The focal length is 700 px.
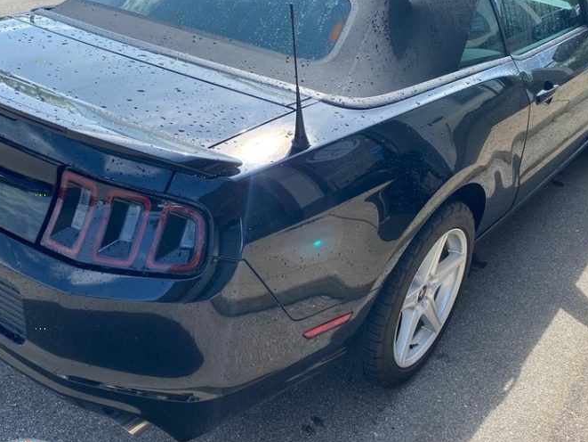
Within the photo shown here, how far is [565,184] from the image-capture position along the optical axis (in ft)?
15.1

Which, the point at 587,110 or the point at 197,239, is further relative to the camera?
the point at 587,110

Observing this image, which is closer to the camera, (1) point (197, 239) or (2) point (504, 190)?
(1) point (197, 239)

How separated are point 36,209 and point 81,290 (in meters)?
0.28

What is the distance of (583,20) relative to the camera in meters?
3.81

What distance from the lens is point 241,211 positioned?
6.08ft

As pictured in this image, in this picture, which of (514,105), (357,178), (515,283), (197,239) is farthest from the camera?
(515,283)

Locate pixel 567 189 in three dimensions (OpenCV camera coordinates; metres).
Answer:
(1.76, -0.20, 4.54)

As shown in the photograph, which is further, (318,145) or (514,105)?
(514,105)

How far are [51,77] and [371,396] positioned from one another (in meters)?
1.67

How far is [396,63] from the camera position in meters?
2.51

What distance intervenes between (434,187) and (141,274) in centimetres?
112

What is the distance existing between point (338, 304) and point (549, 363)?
4.19ft

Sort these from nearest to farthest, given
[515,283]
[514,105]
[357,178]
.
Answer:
[357,178]
[514,105]
[515,283]

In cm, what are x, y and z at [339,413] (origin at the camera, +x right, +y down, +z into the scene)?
(17, 72, 268)

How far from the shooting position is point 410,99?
96.5 inches

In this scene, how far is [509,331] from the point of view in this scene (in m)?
3.20

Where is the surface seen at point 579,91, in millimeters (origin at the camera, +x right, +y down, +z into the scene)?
(1483, -673, 3659)

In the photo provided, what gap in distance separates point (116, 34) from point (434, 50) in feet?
4.10

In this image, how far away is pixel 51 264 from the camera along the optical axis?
1.91 m

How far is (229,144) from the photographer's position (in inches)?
78.1

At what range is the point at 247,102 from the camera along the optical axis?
2.26m

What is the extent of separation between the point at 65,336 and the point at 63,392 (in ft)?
0.64
